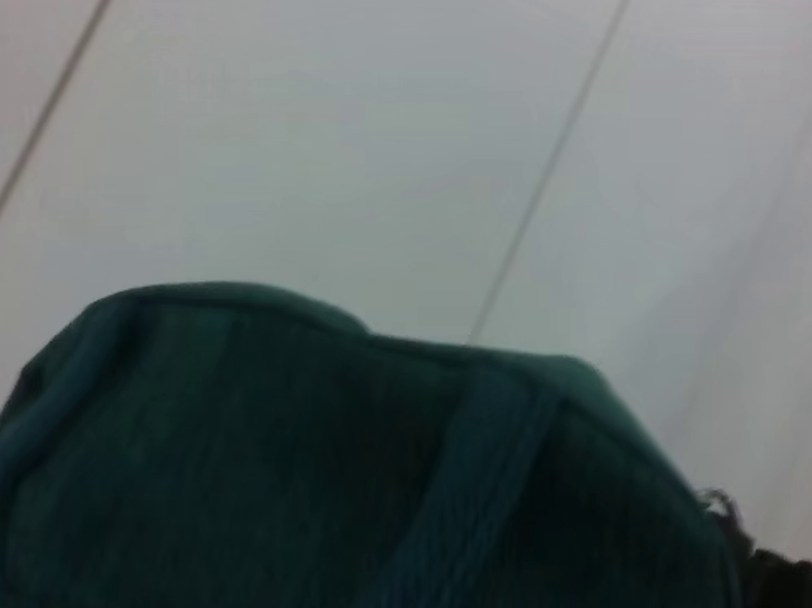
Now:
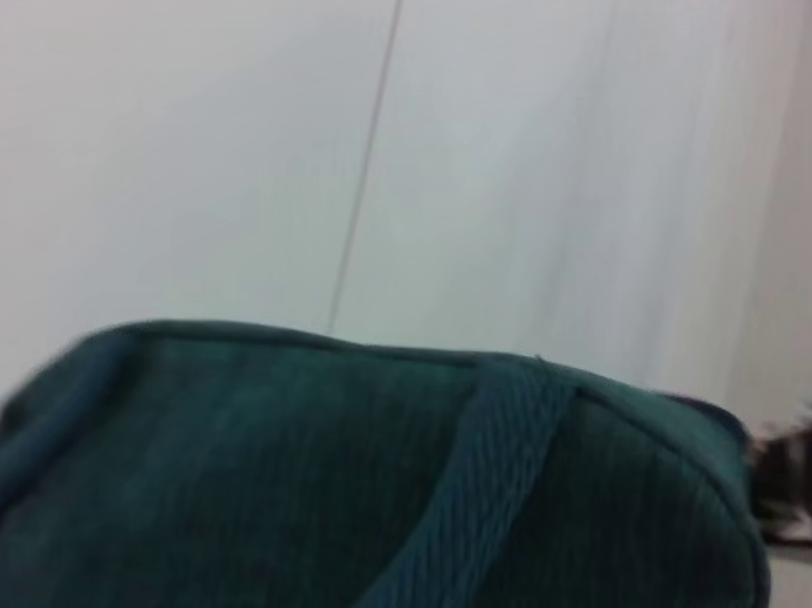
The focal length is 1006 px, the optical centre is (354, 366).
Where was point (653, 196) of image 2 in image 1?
[785, 396]
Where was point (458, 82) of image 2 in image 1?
[601, 235]
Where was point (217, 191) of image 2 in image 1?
[348, 276]
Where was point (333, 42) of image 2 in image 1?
[488, 171]
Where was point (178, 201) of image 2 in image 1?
[309, 276]
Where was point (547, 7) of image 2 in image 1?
[705, 188]
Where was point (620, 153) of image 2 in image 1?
[756, 344]
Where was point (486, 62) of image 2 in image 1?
[633, 224]
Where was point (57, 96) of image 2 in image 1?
[226, 158]
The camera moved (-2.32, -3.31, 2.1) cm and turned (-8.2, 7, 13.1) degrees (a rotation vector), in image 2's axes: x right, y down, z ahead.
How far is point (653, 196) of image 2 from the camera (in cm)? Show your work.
Same point in image 1: (785, 396)
Lens distortion: small
Corrected for the turn = (785, 396) rotated by (8.2, -7, -13.1) degrees = (631, 172)
Shift in y = 172 − 196 = -24 px
Pixels from centre = 172 − 366 = -194 px
Depth = (focal length × move down − pixels from centre × move ahead) / shift = (1006 × (-3.31) − (-194) × 2.1) / (-24) = (-3329.86 − (-407.4)) / (-24) = -2922.46 / (-24) = 121.8 cm
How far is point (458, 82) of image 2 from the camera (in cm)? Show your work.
Same point in image 1: (601, 235)
Lens distortion: small
Corrected for the turn = (601, 235) rotated by (8.2, -7, -13.1) degrees = (428, 50)
Shift in y = 50 − 82 = -32 px
Pixels from centre = 50 − 366 = -316 px
Depth = (focal length × move down − pixels from centre × move ahead) / shift = (1006 × (-3.31) − (-316) × 2.1) / (-32) = (-3329.86 − (-663.6)) / (-32) = -2666.26 / (-32) = 83.3 cm
